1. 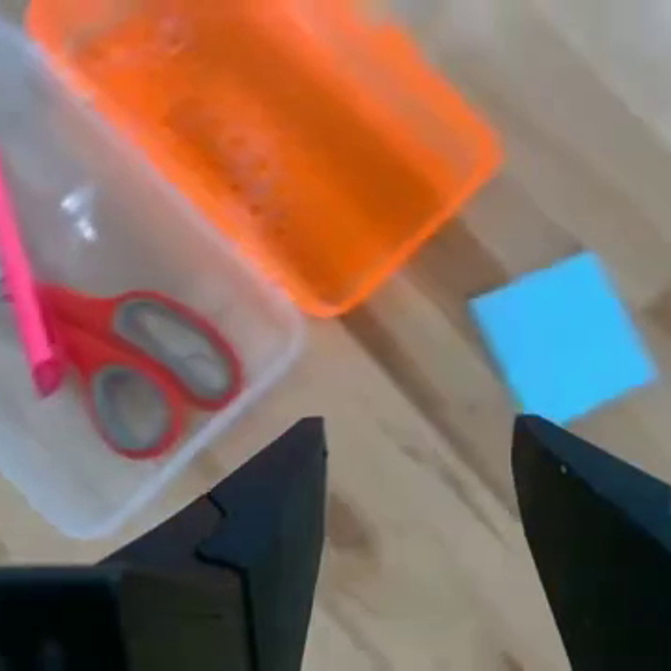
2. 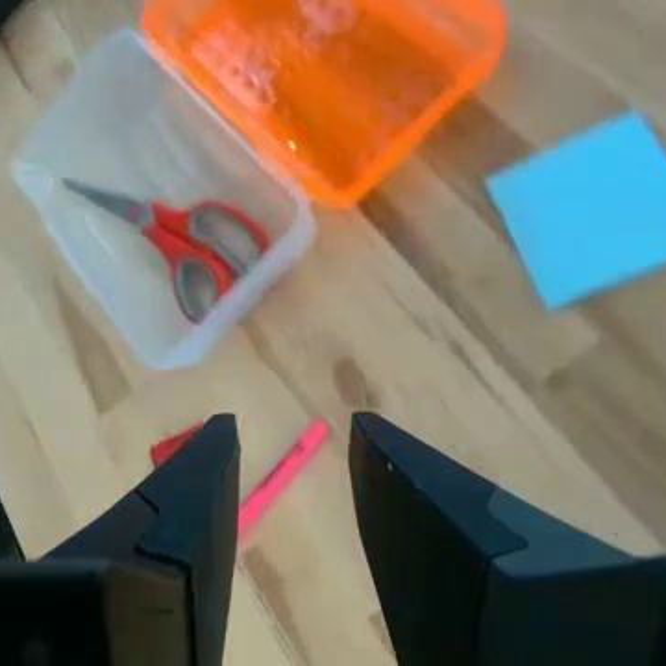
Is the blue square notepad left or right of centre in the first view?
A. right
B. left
A
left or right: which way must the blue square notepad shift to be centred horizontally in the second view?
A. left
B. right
A
